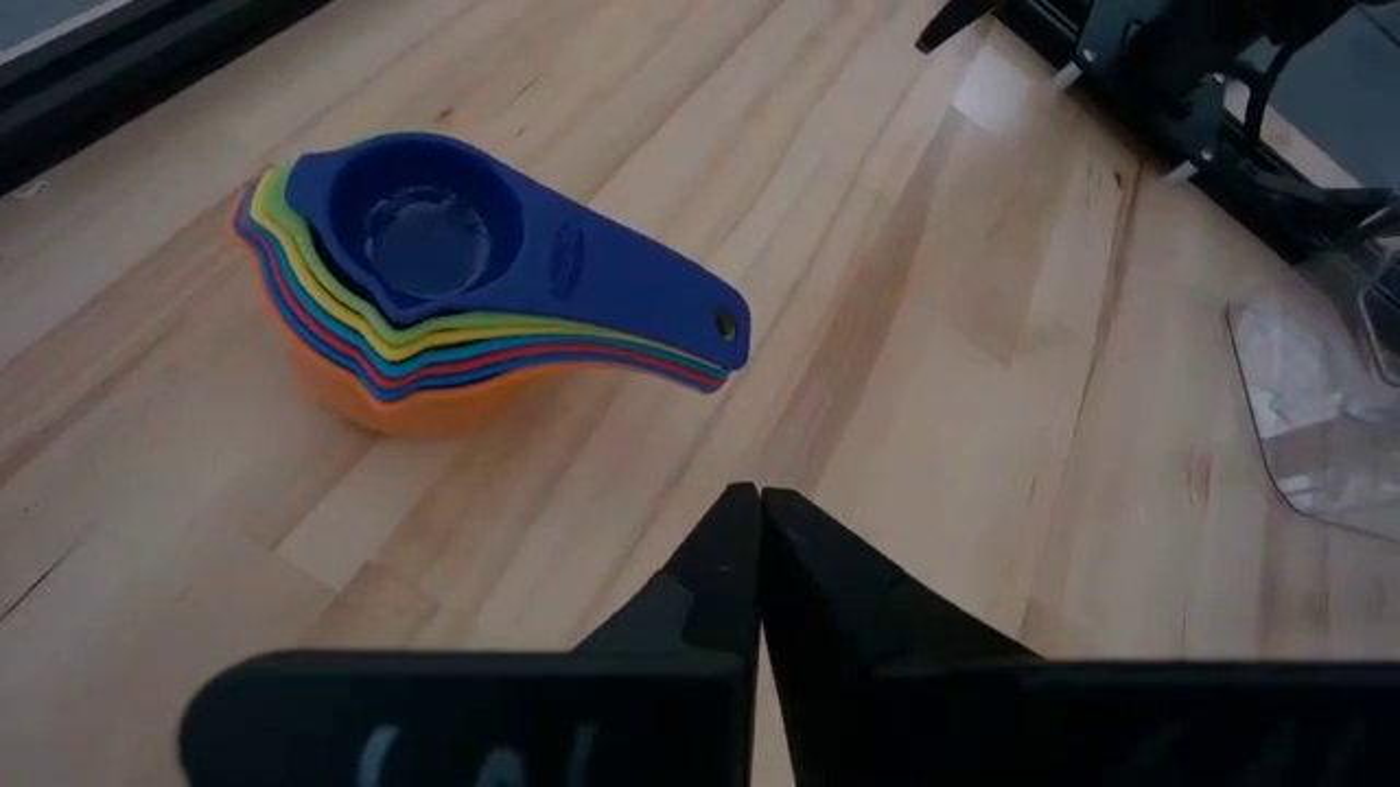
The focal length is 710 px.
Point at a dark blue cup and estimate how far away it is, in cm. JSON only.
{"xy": [445, 232], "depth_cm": 20.1}
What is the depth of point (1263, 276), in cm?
49.8
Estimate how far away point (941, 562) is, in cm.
29.9
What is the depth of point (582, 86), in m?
0.32
